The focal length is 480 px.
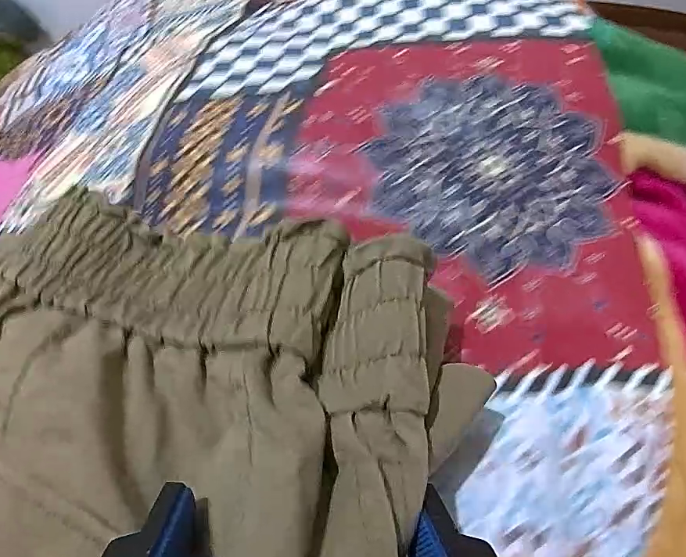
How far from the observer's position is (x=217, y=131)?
247mm

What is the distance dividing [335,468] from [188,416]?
45 millimetres

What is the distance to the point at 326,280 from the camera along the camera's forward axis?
0.471ft

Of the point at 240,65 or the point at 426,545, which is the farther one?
the point at 240,65

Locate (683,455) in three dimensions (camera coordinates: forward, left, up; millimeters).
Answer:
(129, -120, -52)

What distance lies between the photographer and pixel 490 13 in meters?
0.267

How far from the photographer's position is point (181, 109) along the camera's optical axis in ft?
0.887

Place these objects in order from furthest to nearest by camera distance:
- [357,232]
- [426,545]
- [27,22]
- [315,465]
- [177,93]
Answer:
[27,22]
[177,93]
[357,232]
[315,465]
[426,545]

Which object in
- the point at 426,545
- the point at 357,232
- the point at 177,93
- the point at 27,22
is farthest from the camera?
the point at 27,22

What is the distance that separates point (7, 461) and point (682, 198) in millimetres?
320

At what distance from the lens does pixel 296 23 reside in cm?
32.0

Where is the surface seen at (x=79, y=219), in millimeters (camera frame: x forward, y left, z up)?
(179, 107, 29)

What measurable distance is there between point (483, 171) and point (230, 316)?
13.5 cm

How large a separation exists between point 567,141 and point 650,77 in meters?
0.086

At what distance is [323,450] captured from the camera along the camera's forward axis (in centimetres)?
11.2

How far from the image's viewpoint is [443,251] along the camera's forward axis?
0.195 m

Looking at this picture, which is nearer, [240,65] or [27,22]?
[240,65]

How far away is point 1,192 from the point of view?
0.390m

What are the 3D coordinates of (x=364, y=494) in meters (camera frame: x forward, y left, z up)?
(0.100, -0.005, -0.048)

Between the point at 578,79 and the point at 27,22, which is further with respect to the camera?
the point at 27,22

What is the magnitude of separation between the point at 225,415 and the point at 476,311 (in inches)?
3.96

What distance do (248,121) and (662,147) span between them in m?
0.218

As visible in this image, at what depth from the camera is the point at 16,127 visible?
56.1 centimetres
